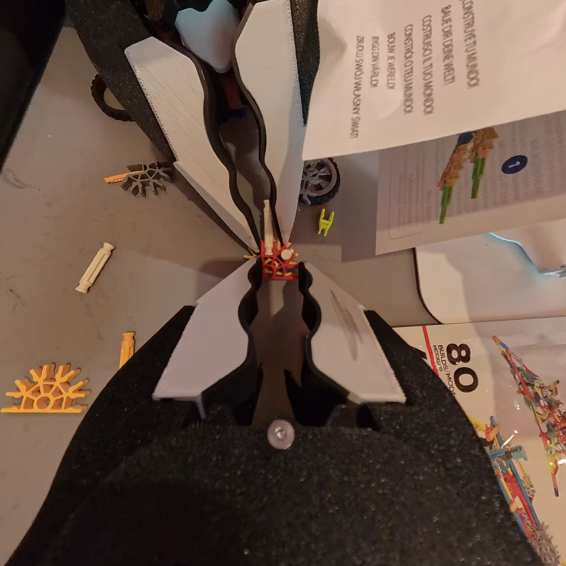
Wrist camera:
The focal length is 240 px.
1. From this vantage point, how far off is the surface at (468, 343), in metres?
0.17 m.
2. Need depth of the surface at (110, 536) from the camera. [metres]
0.04 m.
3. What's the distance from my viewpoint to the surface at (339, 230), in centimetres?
18 cm.
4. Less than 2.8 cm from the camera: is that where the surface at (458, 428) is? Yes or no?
No.
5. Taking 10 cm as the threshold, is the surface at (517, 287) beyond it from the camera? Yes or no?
Yes.
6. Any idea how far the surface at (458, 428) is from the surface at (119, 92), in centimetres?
17 cm.
